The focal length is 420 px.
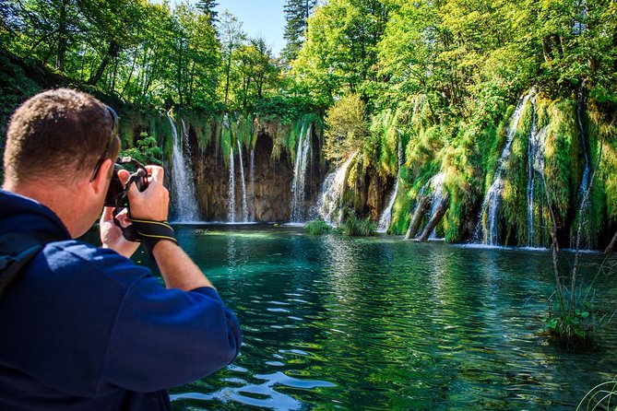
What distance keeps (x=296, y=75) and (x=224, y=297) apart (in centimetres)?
3048

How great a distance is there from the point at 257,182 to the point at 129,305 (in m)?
31.0

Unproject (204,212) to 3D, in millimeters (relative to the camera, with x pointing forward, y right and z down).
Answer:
(30172, -7519, 499)

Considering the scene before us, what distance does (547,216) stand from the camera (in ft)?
46.2

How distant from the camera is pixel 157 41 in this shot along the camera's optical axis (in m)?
28.6

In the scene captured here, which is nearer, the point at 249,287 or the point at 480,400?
the point at 480,400

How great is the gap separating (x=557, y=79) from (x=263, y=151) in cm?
2053

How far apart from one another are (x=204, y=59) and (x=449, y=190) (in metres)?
21.3

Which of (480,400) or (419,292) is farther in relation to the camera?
(419,292)

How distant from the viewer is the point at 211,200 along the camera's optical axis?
30531 mm

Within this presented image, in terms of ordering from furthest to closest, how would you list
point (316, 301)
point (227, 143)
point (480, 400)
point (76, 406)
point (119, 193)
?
point (227, 143), point (316, 301), point (480, 400), point (119, 193), point (76, 406)

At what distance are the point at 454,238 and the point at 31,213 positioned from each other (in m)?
16.7

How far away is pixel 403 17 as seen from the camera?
2547 cm

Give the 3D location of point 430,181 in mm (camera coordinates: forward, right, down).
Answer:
(18516, 5390, -1082)

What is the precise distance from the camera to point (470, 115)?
753 inches

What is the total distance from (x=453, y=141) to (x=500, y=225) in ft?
15.6

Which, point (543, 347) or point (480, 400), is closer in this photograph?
point (480, 400)

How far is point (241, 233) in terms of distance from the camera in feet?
65.5

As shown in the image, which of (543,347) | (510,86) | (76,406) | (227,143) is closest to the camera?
(76,406)

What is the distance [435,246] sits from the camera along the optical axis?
15.0 m

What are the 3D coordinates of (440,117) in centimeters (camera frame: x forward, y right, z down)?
(2156, 680, -454)

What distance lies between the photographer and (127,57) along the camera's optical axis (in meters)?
29.1

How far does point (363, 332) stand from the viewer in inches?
208
